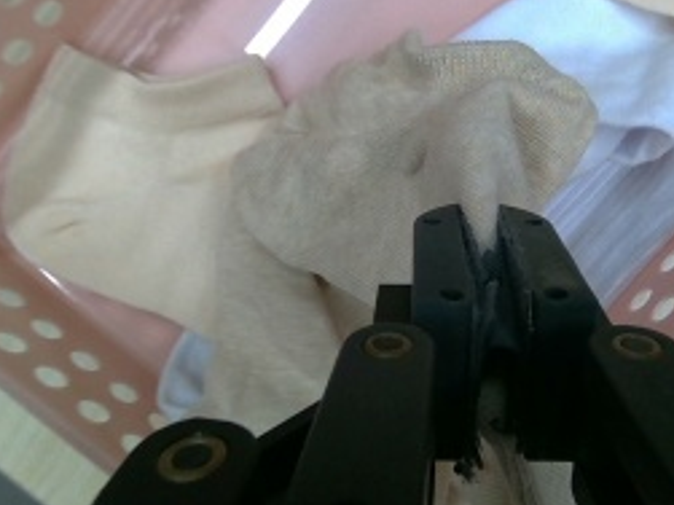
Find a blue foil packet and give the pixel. Not in this picture.
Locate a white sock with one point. (664, 76)
